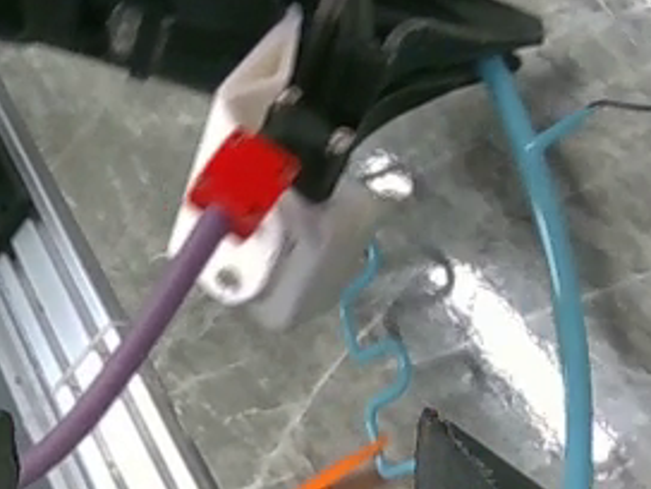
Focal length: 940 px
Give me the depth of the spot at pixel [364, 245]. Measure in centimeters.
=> approx. 25.1cm
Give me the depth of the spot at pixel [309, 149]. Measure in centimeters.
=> approx. 23.3cm
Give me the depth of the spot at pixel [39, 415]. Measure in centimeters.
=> approx. 52.6cm
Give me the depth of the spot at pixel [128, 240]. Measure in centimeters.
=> approx. 51.2cm
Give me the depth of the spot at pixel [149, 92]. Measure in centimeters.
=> approx. 52.1cm
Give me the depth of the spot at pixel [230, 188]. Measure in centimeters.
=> approx. 21.3cm
